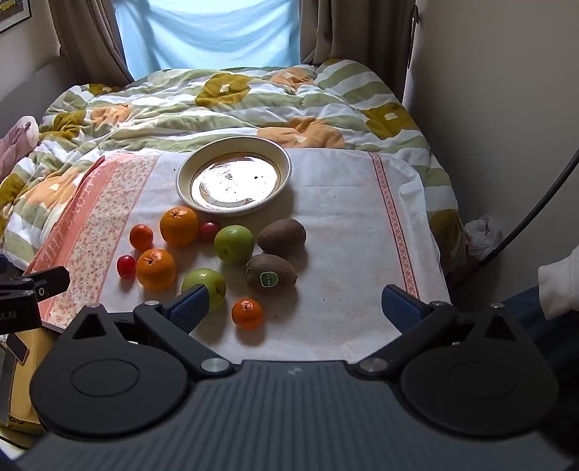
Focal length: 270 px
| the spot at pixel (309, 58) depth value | 49.4 inches |
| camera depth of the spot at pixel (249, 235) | 13.7 inches |
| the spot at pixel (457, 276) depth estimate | 27.7 inches |
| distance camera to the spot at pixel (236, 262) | 13.5 inches |
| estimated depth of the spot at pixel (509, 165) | 24.4 inches |
